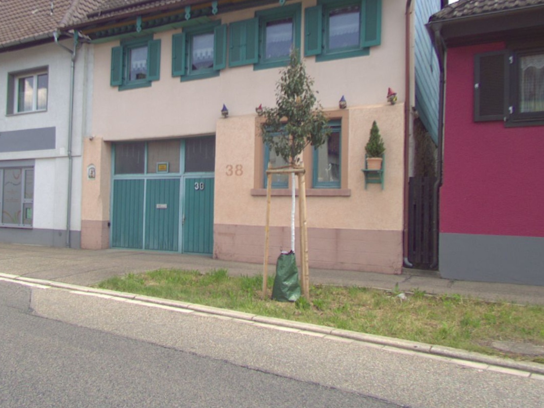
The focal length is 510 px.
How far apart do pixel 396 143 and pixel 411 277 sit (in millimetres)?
2482

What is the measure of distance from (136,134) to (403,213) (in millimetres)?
6851

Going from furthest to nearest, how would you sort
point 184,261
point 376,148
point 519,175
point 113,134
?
point 113,134 → point 184,261 → point 376,148 → point 519,175

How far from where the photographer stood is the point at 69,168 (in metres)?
13.7

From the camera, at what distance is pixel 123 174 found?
13.5 m

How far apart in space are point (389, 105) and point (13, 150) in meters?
11.1

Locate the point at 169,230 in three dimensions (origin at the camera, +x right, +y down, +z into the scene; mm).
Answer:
(-2649, 664, 12842)

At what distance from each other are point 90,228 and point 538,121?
10425 mm

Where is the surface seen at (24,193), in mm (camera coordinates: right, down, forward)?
(-7578, -301, 14567)

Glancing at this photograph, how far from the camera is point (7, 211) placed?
1478 centimetres

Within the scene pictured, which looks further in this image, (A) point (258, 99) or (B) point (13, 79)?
(B) point (13, 79)

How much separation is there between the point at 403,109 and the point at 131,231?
7397 millimetres

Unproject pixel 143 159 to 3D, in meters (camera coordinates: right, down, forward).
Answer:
(-3.44, -1.17, 13.21)

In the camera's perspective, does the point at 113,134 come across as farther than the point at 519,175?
Yes

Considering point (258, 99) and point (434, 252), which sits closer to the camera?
point (434, 252)

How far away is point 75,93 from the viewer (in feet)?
44.6

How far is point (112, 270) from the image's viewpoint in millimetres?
9254

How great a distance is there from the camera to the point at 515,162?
9390mm

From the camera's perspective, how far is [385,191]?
404 inches

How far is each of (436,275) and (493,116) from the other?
9.48 feet

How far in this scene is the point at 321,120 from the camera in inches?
290

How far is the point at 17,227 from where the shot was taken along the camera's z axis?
14483 mm

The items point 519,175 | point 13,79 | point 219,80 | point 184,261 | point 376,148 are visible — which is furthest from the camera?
point 13,79
